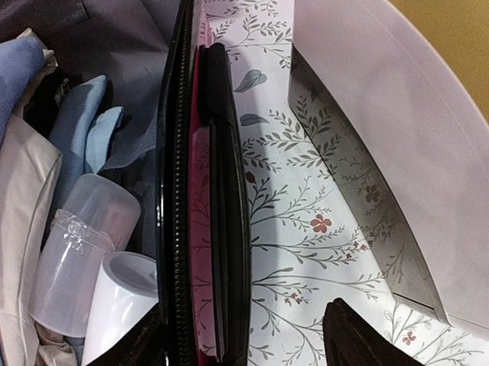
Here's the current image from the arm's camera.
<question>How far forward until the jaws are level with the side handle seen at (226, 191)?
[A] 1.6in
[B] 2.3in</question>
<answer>A</answer>
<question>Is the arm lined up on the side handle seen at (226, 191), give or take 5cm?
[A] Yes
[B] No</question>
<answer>A</answer>
